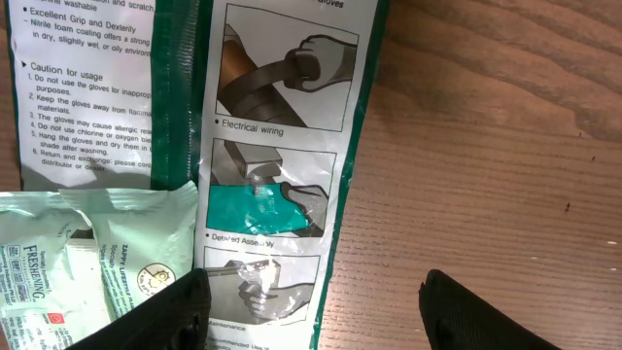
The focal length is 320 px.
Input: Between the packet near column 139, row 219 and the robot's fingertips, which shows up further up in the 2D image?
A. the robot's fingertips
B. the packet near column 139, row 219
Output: B
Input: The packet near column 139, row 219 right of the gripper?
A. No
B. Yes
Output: A
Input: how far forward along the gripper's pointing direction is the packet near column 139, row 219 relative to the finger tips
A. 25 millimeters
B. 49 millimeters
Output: A
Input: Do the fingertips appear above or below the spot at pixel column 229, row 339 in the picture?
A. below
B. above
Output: B
